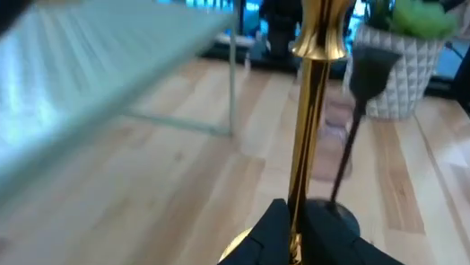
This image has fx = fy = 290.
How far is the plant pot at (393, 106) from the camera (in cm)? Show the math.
Actual size ~ 12.6 cm
Edges: (384, 118), (400, 35)
Size in pixels = sqrt((400 - 384)**2 + (118 - 35)**2) = 85 px
Distance from the camera = focal length * actual size / size in pixels = 290 * 12.6 / 85 = 43.0 cm
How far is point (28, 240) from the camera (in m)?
0.24
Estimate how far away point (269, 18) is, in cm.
53.6
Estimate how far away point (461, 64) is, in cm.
53.7
